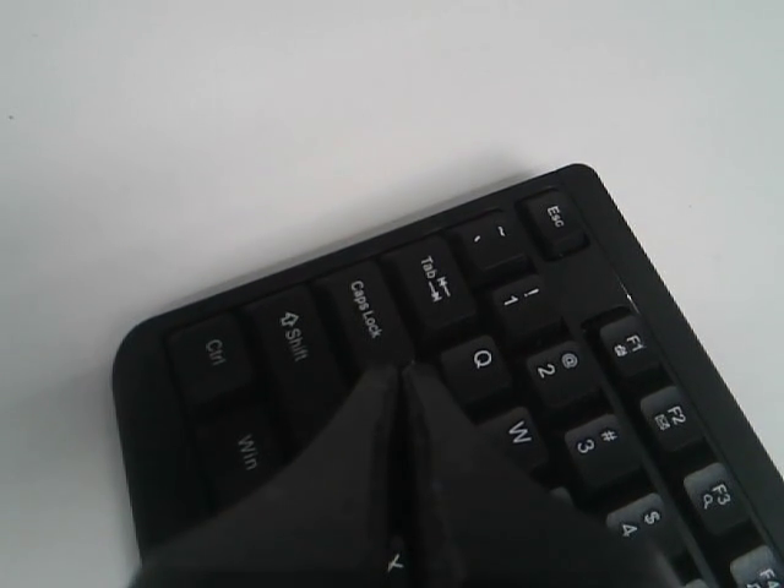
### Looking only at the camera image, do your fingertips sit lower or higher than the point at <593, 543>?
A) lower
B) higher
B) higher

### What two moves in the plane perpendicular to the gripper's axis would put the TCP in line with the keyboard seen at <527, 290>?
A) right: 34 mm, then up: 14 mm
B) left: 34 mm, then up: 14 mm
A) right: 34 mm, then up: 14 mm

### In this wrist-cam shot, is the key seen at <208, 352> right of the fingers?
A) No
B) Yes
A) No

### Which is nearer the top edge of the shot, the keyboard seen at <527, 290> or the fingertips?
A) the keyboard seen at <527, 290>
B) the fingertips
A) the keyboard seen at <527, 290>

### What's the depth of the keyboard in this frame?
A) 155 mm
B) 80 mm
A) 155 mm

